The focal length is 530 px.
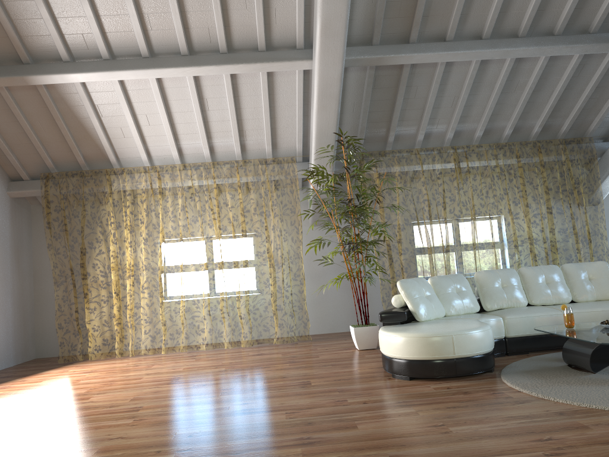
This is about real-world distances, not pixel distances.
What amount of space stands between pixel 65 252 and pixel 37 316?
902 centimetres

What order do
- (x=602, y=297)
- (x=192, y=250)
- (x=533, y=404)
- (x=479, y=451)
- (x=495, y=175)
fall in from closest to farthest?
(x=479, y=451)
(x=533, y=404)
(x=602, y=297)
(x=495, y=175)
(x=192, y=250)

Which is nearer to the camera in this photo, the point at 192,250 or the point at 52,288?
the point at 52,288

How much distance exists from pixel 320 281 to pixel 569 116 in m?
4.27

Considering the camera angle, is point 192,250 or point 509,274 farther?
point 192,250

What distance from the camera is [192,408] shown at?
12.5ft

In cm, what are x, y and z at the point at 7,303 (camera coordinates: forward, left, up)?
(708, 399, -100)

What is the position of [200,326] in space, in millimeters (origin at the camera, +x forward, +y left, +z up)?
(14552, 2864, -2716)

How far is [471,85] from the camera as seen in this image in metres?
6.66

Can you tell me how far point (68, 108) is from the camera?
643cm

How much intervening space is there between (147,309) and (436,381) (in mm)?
12453

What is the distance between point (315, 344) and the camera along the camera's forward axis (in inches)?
270

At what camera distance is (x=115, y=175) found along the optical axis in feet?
51.9

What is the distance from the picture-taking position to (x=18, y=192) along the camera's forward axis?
729cm

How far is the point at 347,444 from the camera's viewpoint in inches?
108

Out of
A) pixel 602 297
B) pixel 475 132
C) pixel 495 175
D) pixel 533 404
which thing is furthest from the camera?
pixel 495 175

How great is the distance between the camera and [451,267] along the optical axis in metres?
12.6

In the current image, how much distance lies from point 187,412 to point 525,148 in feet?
36.8

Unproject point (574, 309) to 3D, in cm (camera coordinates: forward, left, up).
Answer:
(499, -255, -77)

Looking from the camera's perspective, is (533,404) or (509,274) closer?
(533,404)

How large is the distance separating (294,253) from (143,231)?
421 centimetres

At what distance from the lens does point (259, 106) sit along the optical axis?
6706 millimetres

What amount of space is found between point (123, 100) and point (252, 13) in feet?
6.36
